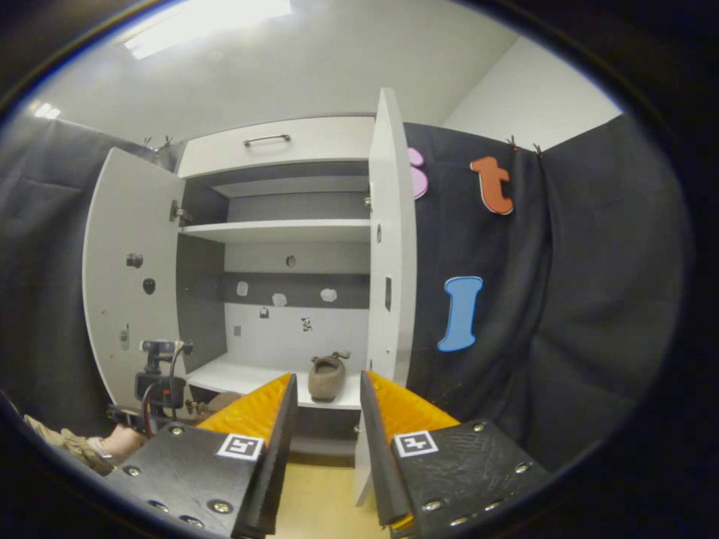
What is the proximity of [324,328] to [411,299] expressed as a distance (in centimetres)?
58.0

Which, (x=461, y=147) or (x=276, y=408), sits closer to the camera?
(x=276, y=408)

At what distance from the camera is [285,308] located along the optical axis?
0.74 meters

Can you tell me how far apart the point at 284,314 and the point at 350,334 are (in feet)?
0.74

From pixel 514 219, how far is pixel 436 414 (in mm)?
905

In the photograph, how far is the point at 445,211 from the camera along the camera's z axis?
0.75 m

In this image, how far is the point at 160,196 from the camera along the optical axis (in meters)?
0.37

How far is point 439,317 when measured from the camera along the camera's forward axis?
74.4 centimetres

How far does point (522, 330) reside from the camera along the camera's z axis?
73.8 centimetres

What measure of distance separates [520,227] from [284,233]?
0.82 meters

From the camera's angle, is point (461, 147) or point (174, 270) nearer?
point (174, 270)

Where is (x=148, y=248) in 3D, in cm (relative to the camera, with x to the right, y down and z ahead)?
(-42.6, -5.3, 35.2)

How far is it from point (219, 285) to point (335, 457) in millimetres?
689

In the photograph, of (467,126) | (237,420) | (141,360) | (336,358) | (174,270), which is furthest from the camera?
(467,126)

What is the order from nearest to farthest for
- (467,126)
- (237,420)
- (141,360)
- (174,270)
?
(237,420) → (141,360) → (174,270) → (467,126)

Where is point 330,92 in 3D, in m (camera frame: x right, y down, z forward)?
(-0.141, -1.413, 1.251)

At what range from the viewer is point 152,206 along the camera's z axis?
0.35 meters

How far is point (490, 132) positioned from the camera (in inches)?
50.21

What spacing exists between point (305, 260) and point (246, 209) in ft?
0.96

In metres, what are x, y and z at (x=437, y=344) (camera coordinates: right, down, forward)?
(0.269, 0.281, 0.744)

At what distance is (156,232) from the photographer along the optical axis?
37.3 centimetres

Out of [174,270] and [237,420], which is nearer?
[237,420]

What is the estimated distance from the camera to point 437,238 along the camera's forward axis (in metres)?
0.75
